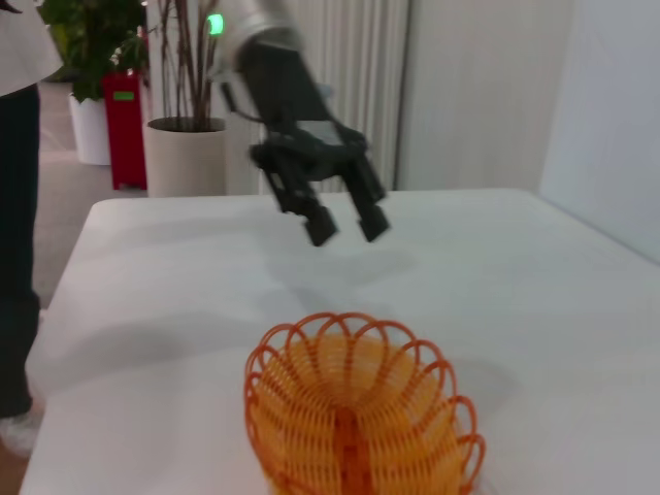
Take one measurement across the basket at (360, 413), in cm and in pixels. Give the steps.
Actual size ≈ 12.5 cm
Edge pixels: (244, 403), (471, 403)
Apparent size = 471 - 244 = 227 px
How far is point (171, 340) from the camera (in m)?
0.479
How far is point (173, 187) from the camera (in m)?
2.210
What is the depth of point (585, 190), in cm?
77.9
